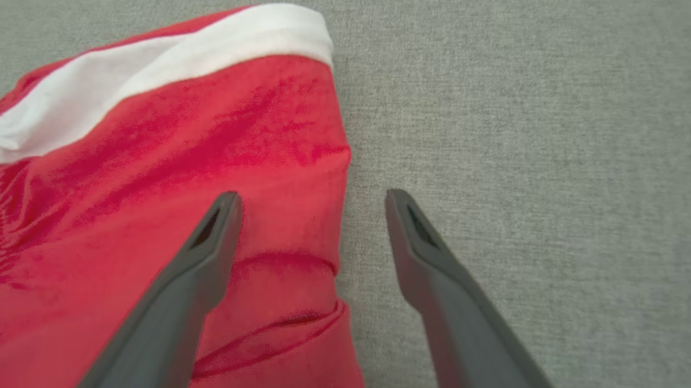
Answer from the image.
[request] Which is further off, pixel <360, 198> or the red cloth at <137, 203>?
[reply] pixel <360, 198>
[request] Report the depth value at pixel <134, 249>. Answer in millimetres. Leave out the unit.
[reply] 115
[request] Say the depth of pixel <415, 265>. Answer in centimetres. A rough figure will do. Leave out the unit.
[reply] 9
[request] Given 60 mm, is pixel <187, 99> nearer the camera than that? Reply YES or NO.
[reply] NO
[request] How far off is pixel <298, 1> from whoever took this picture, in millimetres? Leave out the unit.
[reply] 185
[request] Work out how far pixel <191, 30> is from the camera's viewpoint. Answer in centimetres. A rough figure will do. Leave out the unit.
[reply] 12
